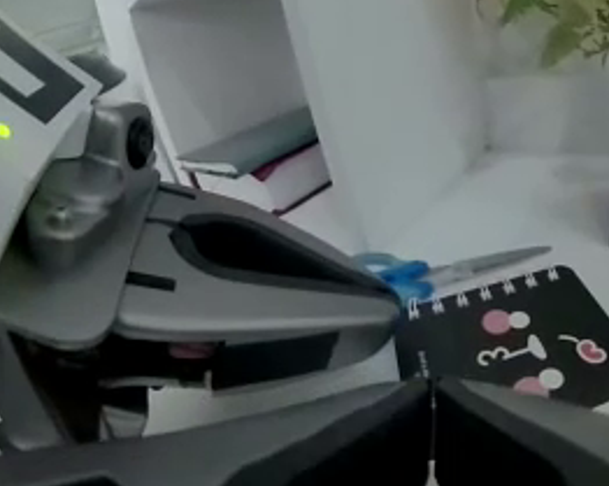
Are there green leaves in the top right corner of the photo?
Yes, there are green leaves in the top right corner.
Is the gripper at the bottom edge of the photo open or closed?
Closed
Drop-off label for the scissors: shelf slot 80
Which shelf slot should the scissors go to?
Shelf slot 80
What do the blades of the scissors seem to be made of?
The blades seem to be made of metal.
Compute the depth of the notebook located at (524, 338) in camera coordinates. Report lengths in centimetres. Answer in JSON.
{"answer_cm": 13.2}
